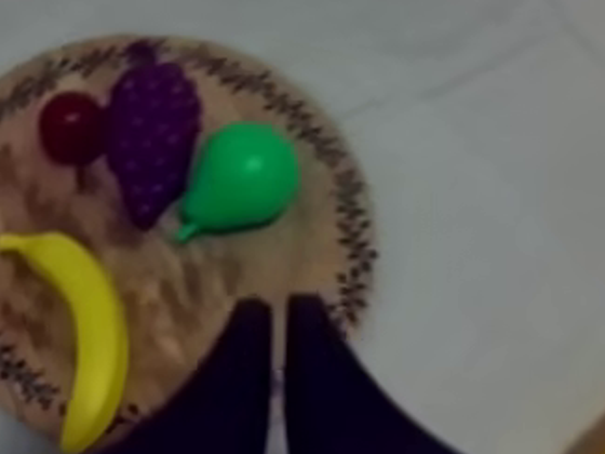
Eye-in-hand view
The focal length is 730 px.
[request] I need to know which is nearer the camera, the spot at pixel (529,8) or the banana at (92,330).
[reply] The banana at (92,330), by the look of it.
